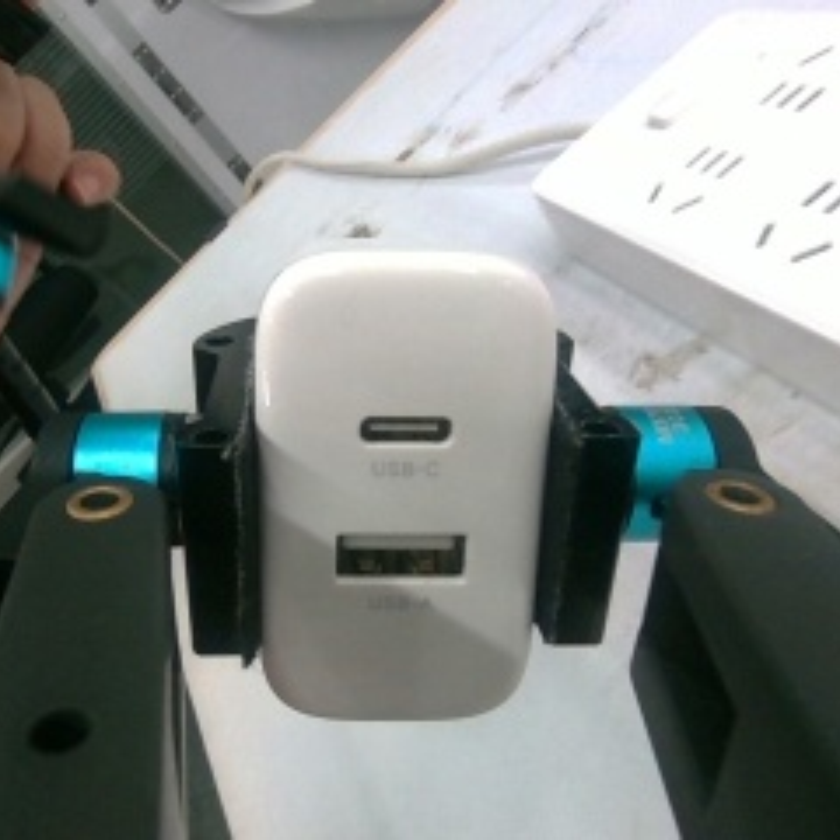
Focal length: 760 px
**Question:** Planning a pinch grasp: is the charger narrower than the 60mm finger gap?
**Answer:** yep

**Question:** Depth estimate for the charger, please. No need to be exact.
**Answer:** About 87mm.

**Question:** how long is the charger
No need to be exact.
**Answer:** I make the charger about 58mm.

